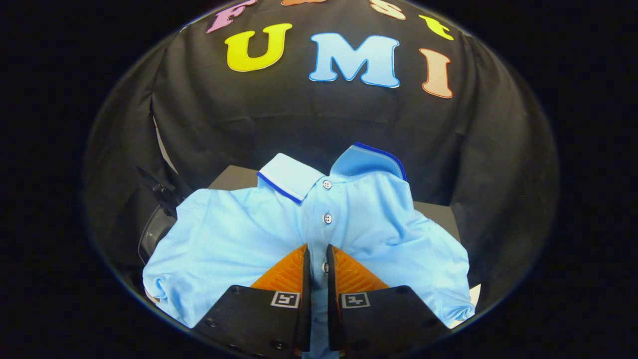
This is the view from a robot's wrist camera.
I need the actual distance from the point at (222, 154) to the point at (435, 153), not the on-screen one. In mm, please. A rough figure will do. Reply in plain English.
About 1081 millimeters apart.
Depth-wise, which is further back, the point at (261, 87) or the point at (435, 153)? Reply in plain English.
Farther: the point at (435, 153)
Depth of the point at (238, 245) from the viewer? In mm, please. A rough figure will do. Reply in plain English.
148 millimeters from the camera.
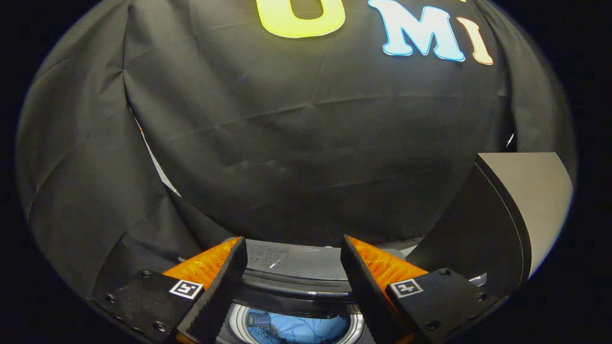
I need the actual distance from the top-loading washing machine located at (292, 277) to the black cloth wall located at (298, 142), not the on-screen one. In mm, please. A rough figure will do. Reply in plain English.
About 503 millimeters apart.
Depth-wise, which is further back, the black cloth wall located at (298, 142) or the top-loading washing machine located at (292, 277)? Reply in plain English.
Farther: the black cloth wall
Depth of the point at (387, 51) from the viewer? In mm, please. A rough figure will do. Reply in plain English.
485 millimeters from the camera.
